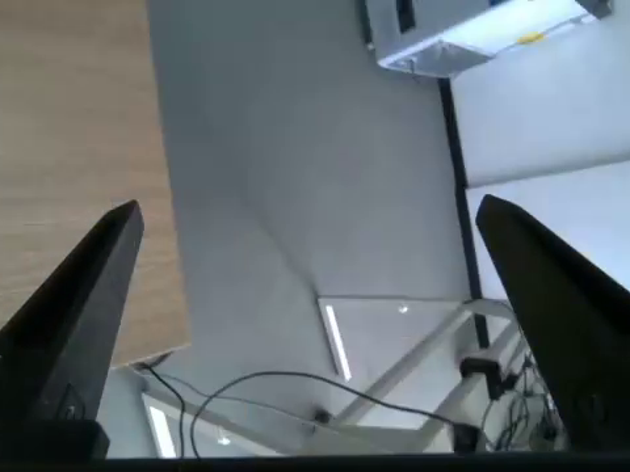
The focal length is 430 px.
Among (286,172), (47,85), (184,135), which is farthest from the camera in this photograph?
(286,172)

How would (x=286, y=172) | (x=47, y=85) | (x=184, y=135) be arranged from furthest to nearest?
(x=286, y=172)
(x=184, y=135)
(x=47, y=85)

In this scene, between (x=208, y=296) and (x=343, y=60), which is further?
(x=343, y=60)

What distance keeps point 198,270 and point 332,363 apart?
743mm

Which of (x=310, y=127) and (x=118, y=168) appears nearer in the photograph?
(x=118, y=168)

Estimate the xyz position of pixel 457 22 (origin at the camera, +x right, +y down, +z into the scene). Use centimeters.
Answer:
(57.7, -87.0, 180.8)

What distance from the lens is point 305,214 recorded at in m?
1.66

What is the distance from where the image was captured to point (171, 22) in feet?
4.15

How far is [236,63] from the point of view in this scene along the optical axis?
145.3 centimetres

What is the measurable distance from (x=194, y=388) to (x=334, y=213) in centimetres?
88.0

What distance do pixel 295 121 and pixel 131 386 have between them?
1083mm

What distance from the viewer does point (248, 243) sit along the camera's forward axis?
1.44 metres

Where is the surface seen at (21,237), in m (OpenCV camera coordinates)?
(-0.217, 0.001, 0.300)

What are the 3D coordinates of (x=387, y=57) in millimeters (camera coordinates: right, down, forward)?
(335, -830, 2030)

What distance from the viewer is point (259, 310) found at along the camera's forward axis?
57.21 inches

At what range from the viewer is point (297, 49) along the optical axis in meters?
1.68

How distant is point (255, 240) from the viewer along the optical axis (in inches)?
57.50

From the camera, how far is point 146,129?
37.8 cm

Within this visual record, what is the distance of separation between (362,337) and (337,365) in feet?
0.67

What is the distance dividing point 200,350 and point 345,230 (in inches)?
32.52

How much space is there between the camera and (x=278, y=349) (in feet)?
4.98

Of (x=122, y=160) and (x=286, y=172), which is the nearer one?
(x=122, y=160)

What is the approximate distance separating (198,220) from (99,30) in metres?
0.97
